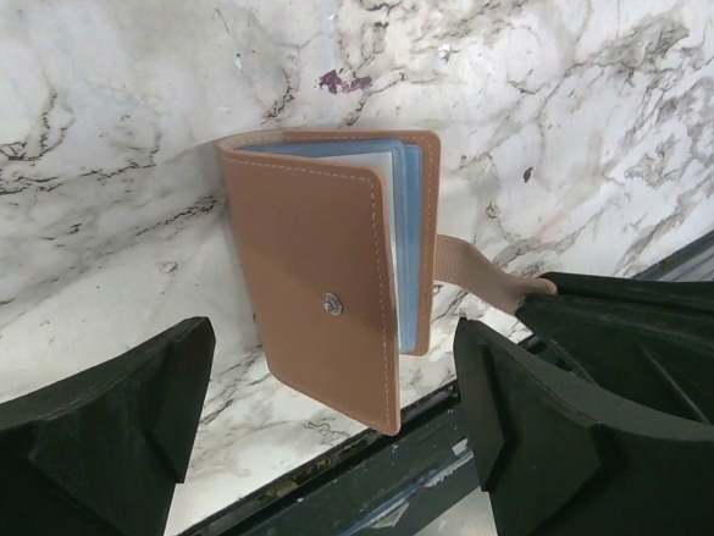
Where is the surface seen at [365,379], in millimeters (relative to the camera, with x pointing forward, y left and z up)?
(174, -3, -40)

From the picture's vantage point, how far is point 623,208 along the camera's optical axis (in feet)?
1.254

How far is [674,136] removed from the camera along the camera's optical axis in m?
0.385

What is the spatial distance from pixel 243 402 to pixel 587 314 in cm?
16.3

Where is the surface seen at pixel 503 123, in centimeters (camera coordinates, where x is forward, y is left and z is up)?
(26.1, -8.0, 7.9)

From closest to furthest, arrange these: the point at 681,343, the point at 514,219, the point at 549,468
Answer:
the point at 549,468 < the point at 681,343 < the point at 514,219

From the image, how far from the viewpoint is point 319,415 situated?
0.272m

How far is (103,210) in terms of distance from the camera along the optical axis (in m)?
0.163

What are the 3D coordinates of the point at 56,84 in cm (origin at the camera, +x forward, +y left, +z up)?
(14.1, 9.0, 5.5)

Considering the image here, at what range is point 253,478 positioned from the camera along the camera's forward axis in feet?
0.859

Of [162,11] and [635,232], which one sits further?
[635,232]

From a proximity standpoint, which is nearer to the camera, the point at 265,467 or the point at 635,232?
the point at 265,467

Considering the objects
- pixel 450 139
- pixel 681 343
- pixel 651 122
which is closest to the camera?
pixel 681 343

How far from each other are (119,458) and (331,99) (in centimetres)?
15.3

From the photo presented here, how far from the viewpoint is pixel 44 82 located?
0.140m

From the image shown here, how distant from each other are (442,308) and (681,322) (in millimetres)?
165

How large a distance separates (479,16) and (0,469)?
23.9 cm

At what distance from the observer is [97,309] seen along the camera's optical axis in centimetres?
17.6

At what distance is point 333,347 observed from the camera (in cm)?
17.8

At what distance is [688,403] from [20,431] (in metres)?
0.171

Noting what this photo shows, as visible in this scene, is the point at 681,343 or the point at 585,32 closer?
the point at 681,343

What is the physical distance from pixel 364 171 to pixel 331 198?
1.6 centimetres

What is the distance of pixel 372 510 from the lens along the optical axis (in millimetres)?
349
